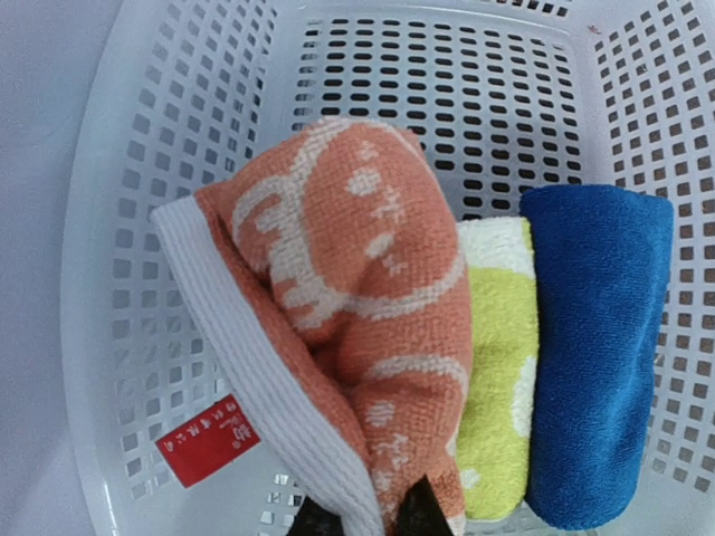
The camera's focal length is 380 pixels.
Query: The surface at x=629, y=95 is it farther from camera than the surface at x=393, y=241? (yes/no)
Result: yes
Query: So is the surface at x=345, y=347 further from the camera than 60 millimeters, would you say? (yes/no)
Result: yes
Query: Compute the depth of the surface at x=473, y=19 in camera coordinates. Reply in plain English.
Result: Along the camera's viewing axis, the surface at x=473, y=19 is 192 millimeters out.
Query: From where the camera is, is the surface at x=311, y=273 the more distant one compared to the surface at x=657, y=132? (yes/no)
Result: no
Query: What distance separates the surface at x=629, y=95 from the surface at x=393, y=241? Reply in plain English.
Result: The surface at x=629, y=95 and the surface at x=393, y=241 sit about 181 millimeters from each other.
